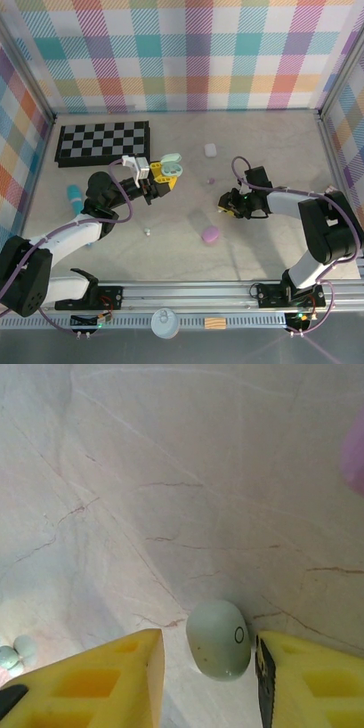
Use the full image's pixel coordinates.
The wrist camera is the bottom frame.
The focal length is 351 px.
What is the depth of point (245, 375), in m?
0.068
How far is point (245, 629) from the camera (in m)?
0.090
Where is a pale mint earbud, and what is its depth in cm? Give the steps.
Pixel: (219, 639)
Edge pixels: (204, 602), (235, 679)
Size in pixels = sqrt((235 - 204)^2 + (679 - 602)^2) = 83 px
True size: about 2.1 cm
Depth = focal length * true size / size in pixels = 351 * 2.1 / 83 = 8.9 cm
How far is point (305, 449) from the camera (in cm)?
6.6
